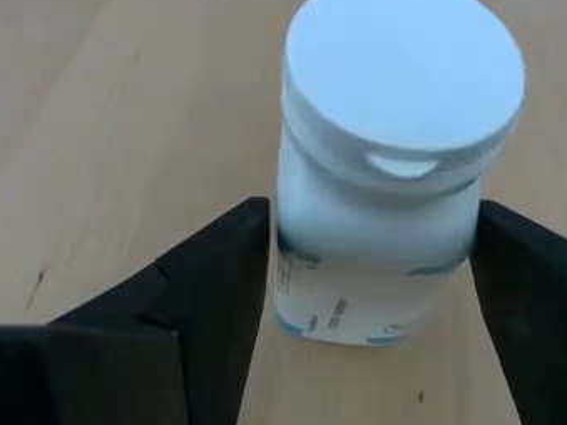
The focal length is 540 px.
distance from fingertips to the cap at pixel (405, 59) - 40 millimetres
